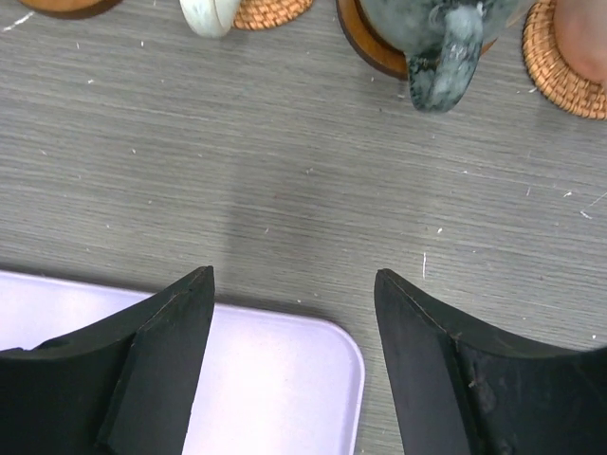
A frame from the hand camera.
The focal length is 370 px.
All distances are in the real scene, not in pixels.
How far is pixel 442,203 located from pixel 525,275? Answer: Approximately 73 millimetres.
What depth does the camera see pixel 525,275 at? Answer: Approximately 243 millimetres.
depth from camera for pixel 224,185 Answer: Approximately 245 millimetres.
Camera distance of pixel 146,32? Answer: Approximately 243 millimetres.
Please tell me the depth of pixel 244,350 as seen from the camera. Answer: Approximately 247 millimetres.
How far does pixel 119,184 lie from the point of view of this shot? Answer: Approximately 247 millimetres.
